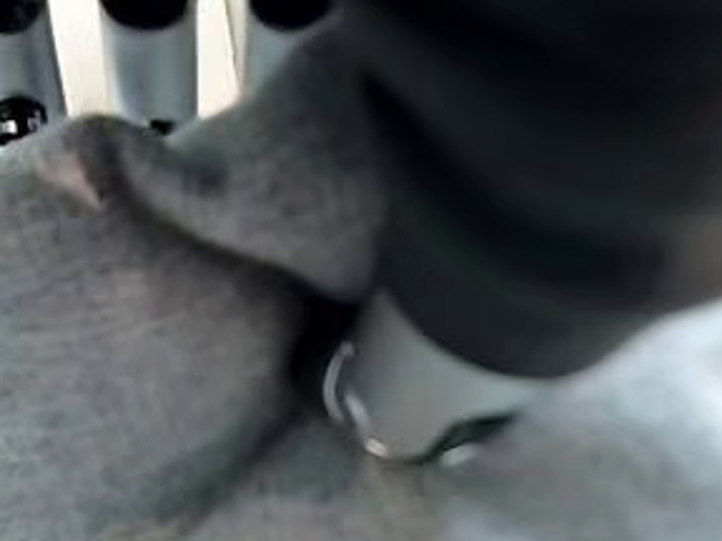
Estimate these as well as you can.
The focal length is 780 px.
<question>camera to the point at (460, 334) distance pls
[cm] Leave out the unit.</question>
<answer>8.2</answer>
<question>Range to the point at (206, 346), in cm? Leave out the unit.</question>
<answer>9.6</answer>
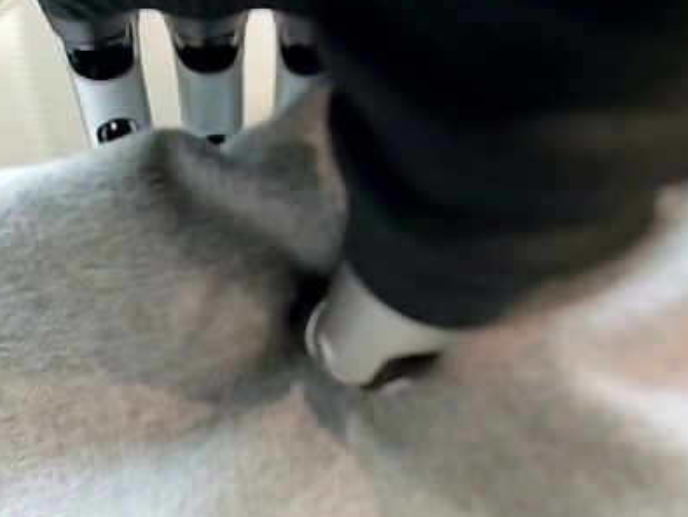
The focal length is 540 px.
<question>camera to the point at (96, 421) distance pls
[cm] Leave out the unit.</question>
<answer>8.7</answer>
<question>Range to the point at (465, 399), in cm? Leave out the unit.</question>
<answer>10.7</answer>
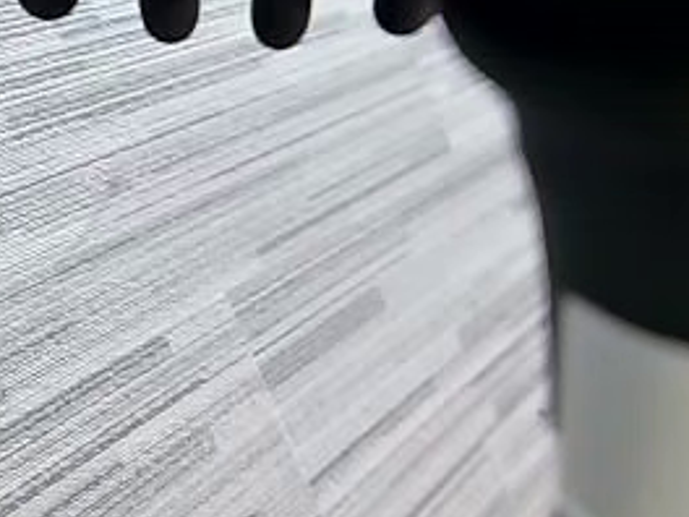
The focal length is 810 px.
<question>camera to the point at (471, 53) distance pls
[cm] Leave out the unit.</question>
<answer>6.3</answer>
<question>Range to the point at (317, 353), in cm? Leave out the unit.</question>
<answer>84.5</answer>
